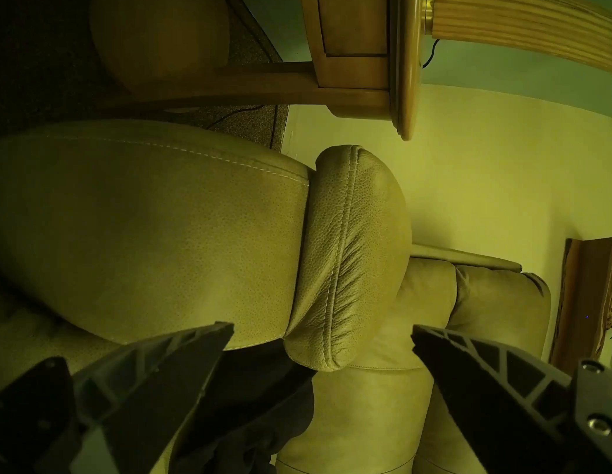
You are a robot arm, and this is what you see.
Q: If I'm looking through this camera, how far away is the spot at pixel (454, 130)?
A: Around 1145 mm.
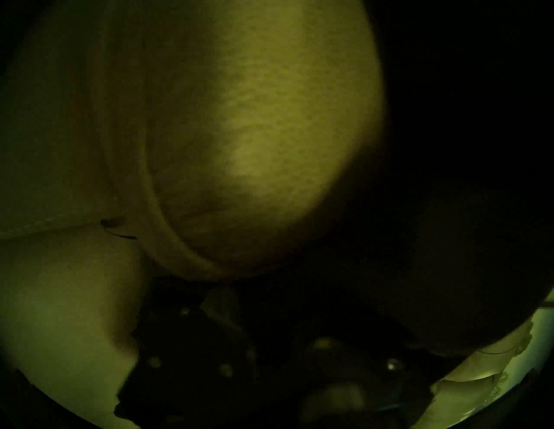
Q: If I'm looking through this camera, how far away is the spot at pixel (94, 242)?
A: Around 123 mm.
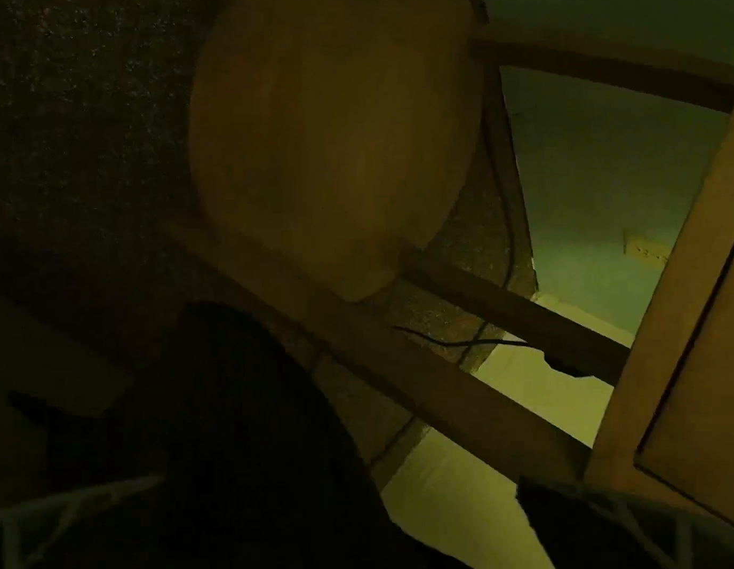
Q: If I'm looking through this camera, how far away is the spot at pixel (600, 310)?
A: Around 1263 mm.
